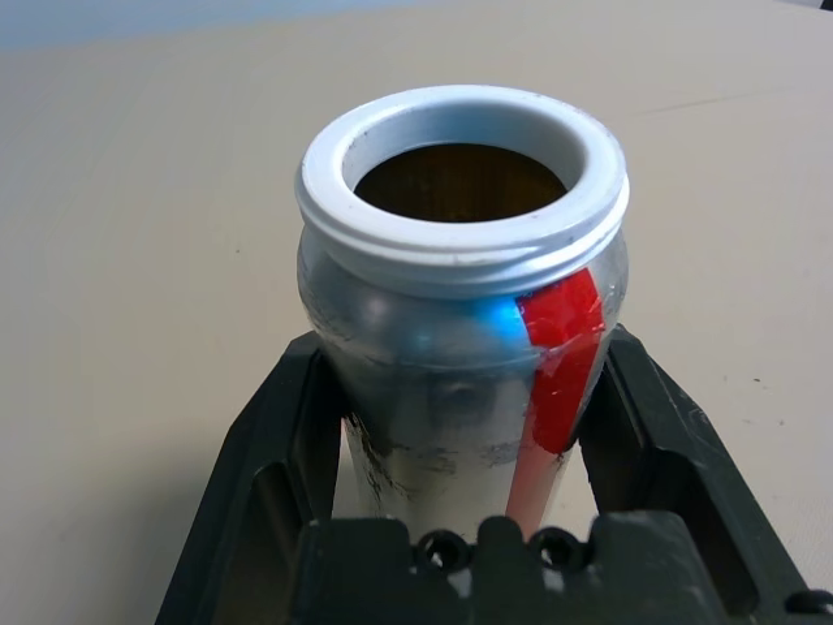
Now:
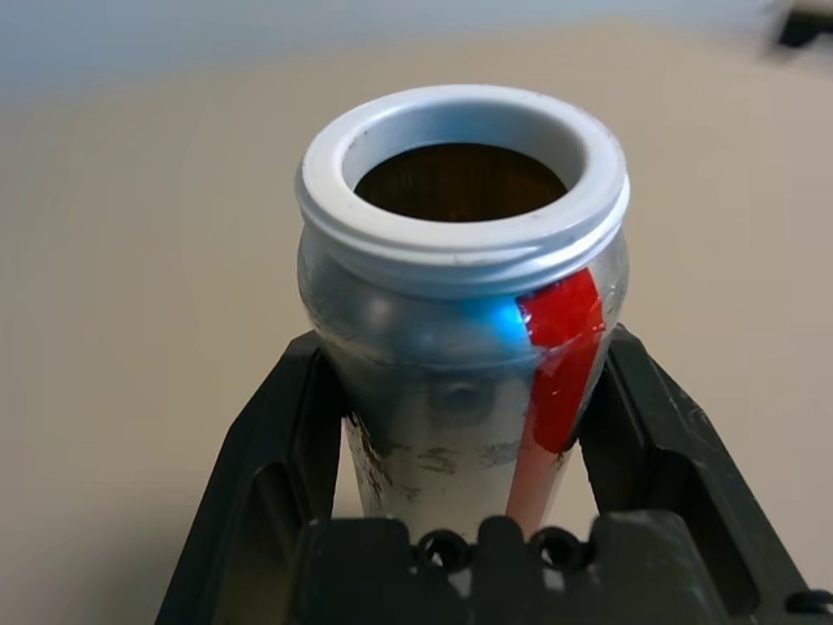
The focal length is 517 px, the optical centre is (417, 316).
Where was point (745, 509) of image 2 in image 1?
on the gripper
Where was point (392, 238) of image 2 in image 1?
moved
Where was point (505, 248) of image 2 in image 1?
moved
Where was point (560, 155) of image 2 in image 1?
on the gripper
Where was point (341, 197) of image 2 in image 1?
on the gripper
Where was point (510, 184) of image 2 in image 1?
on the gripper
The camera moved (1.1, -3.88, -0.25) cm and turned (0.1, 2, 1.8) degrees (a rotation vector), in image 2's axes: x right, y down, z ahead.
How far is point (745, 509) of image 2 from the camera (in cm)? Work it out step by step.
Same point in image 1: it moves with the camera, so can't triangulate
Estimated depth ≈ 6.7 cm
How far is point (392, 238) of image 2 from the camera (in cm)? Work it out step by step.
Same point in image 1: it moved, so can't triangulate
Estimated depth ≈ 6.5 cm
